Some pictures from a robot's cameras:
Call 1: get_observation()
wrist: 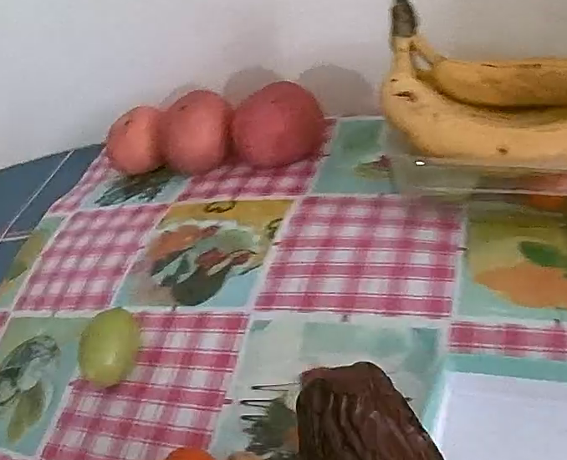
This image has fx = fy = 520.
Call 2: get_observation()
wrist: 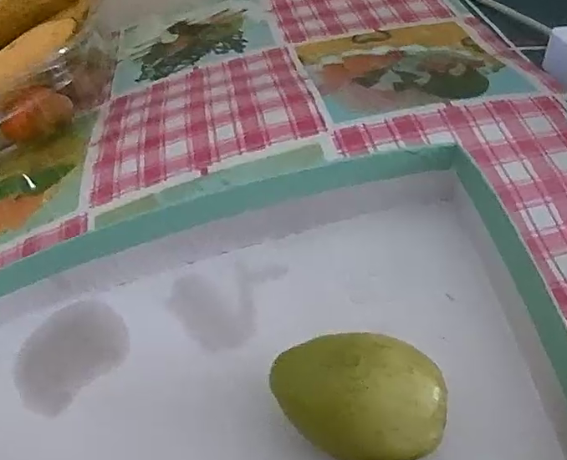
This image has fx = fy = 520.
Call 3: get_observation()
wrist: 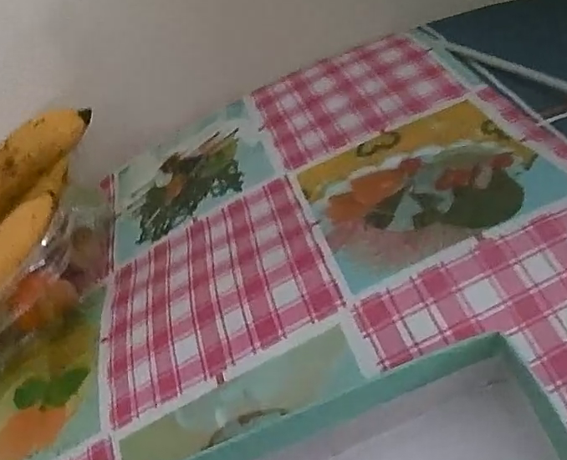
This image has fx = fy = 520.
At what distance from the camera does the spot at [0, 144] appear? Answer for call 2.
around 12.4 inches
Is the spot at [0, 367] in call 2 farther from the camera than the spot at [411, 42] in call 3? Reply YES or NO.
NO
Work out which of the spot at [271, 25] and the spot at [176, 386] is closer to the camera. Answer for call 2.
the spot at [176, 386]
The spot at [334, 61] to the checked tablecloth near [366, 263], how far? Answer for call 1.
around 9.3 inches
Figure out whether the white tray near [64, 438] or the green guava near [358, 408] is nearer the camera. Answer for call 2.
the green guava
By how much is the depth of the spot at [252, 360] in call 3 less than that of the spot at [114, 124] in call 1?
11.7 inches
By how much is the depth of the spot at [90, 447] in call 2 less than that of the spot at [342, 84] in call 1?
12.4 inches
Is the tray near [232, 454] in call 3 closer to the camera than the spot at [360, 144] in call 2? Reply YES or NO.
YES
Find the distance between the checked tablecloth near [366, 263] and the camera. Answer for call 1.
around 12.6 inches
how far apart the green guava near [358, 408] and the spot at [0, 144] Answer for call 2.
around 12.2 inches
